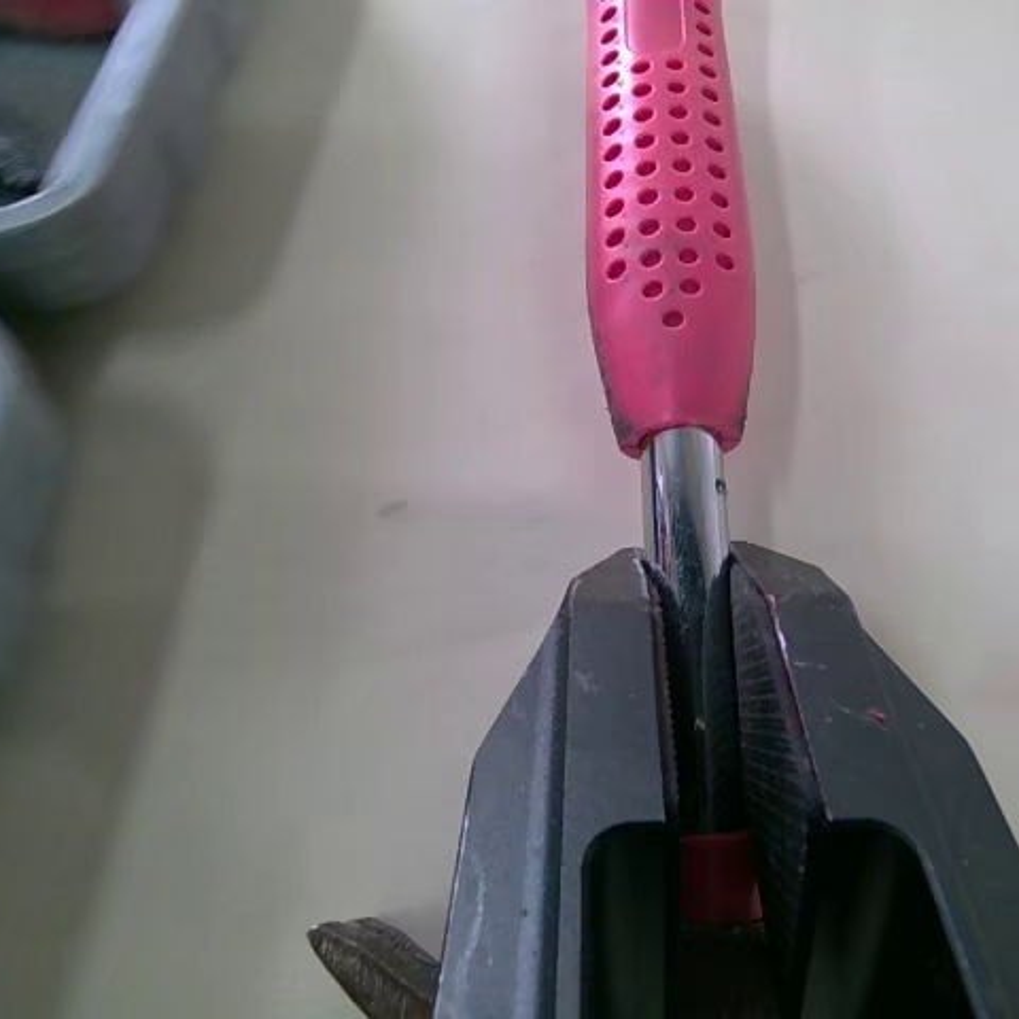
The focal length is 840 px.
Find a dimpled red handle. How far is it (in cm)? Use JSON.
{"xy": [669, 253], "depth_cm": 10.4}
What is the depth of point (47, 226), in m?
0.106
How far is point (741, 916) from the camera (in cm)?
7.5
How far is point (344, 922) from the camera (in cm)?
8.8
